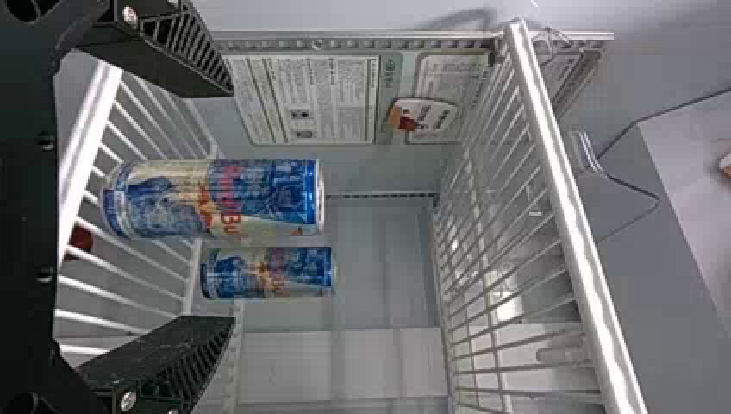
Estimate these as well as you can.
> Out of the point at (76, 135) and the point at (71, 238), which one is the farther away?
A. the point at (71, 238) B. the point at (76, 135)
A
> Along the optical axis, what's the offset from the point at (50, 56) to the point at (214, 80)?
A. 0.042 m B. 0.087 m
B
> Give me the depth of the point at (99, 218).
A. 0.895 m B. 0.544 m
B
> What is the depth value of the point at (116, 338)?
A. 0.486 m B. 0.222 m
A
